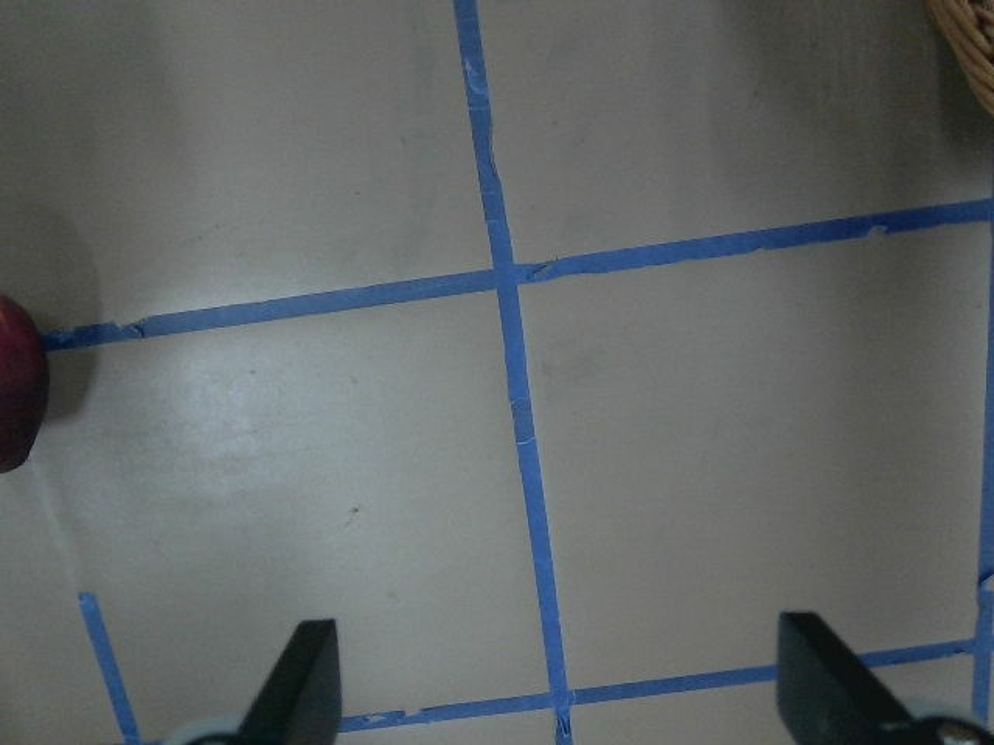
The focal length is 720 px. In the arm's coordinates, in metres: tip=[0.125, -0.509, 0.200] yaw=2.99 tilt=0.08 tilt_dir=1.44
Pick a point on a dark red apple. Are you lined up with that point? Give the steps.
Dark red apple: at (22, 353)
Where the gripper would land: (524, 411)
Offset right in the image ~ -0.229 m
Offset up in the image ~ 0.038 m
Image right, in the arm's axes = (cos(yaw), sin(yaw)) = (cos(2.99), sin(2.99)) = (-0.989, 0.151)
Image up, in the arm's axes = (-sin(yaw), cos(yaw)) = (-0.151, -0.989)
Move = offset right * image right + offset up * image up = -0.229 * (-0.989, 0.151) + 0.038 * (-0.151, -0.989) = (0.221, -0.072) m
Target = tip + move = (0.125, -0.509) + (0.221, -0.072) = (0.346, -0.581) m
Distance to move = sqrt(0.221**2 + (-0.072)**2) = 0.232 m
Lined up (within 0.02 m)? 0.232 >= 0.02, so no
